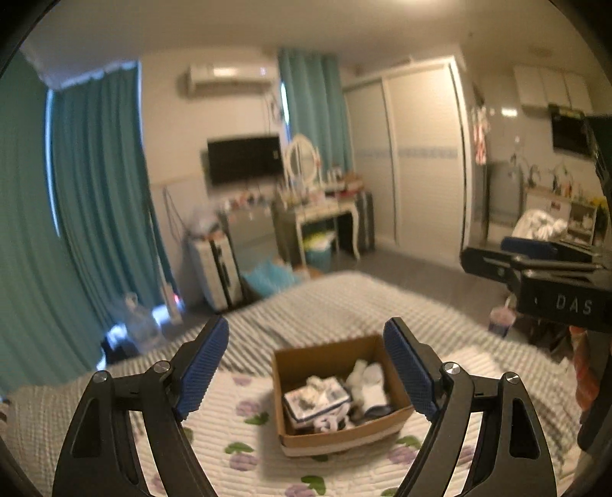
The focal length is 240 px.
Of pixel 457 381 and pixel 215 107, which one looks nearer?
pixel 457 381

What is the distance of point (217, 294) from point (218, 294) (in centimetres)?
1.6

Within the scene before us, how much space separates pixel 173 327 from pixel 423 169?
8.904ft

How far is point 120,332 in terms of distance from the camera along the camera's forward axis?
1.587 metres

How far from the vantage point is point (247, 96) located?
1.883 metres

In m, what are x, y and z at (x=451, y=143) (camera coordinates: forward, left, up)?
(1.641, -1.333, 1.027)

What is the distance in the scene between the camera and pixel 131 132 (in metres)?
1.429

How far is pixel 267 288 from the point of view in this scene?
1.585 meters

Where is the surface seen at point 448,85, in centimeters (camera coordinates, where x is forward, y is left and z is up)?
(137.7, -129.2, 152.8)

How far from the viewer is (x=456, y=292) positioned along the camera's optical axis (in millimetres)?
1692

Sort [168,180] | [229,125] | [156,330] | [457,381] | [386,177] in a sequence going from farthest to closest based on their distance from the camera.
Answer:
[386,177] > [229,125] > [168,180] > [156,330] > [457,381]

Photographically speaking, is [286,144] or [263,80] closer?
[263,80]

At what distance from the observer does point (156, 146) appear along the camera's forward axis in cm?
157.5

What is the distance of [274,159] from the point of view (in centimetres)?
216.7

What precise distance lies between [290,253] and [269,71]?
1857 millimetres

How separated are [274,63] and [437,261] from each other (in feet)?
8.996

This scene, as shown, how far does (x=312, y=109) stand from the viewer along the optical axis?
7.261 ft

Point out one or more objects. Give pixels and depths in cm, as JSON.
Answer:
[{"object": "printed packet", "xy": [316, 398], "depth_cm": 35.8}, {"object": "cardboard box", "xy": [337, 354], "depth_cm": 44.0}]
